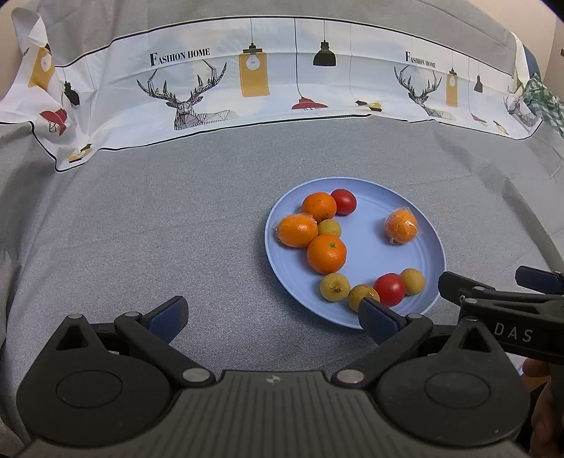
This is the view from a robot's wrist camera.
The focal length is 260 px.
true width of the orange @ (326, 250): 4 centimeters
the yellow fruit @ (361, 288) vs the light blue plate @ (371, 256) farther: The light blue plate
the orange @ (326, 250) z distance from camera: 24 centimeters
